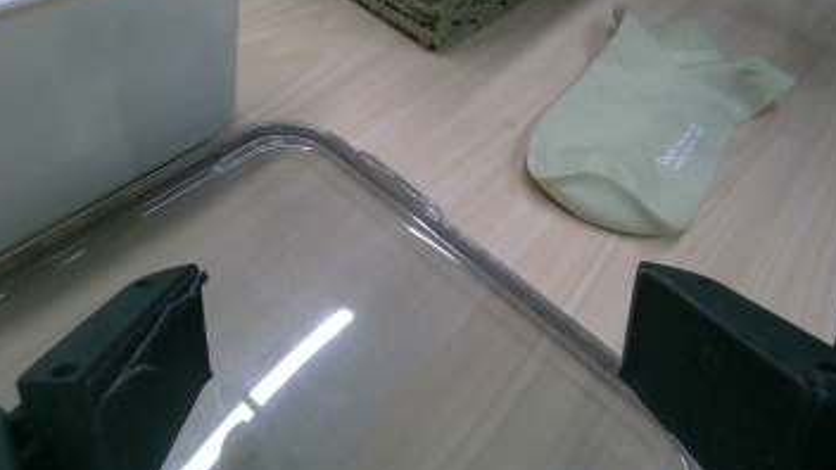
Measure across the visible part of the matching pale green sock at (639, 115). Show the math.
Real span: about 7.5 cm
Opposite edges: (583, 76), (715, 169)
Apparent span = sqrt((715 - 583)^2 + (169 - 76)^2) = 161 px
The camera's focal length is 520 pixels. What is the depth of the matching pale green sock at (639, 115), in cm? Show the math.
Depth = focal length * real span / apparent span = 520 * 7.5 / 161 = 24.2 cm
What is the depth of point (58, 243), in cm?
15.7
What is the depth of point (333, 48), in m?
0.240
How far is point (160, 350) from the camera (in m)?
0.078
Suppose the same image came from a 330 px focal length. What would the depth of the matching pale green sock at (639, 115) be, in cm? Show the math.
Depth = focal length * real span / apparent span = 330 * 7.5 / 161 = 15.4 cm
